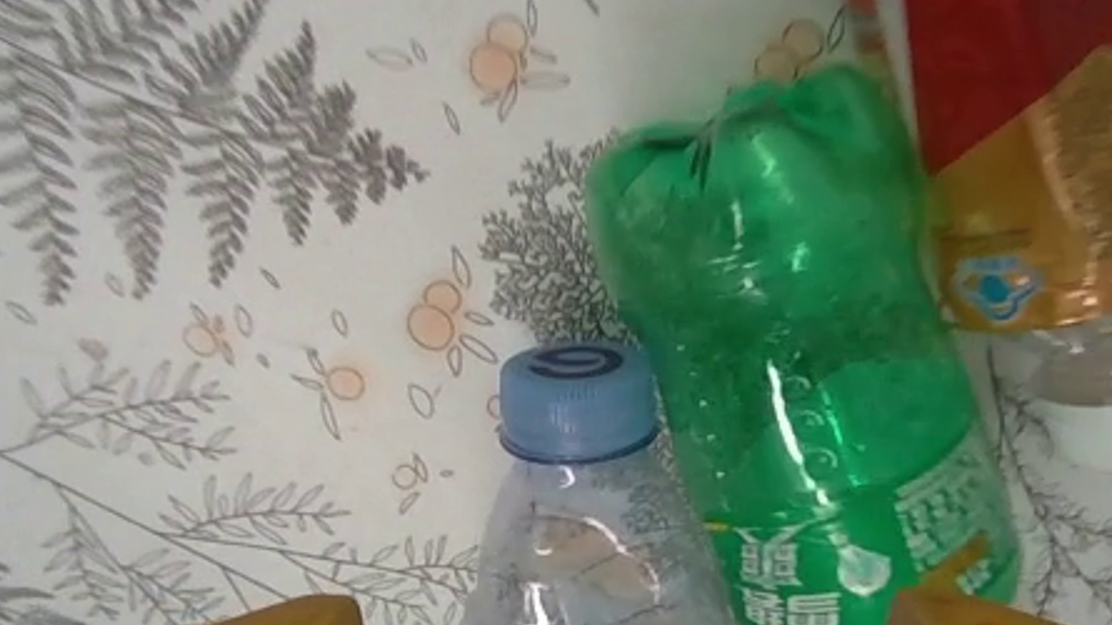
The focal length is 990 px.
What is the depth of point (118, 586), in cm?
23.7
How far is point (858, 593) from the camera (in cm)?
17.6
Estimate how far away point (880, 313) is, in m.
0.176
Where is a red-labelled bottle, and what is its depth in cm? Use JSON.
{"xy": [1055, 36], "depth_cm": 15.7}
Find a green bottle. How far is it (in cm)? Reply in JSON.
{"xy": [805, 411], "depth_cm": 17.2}
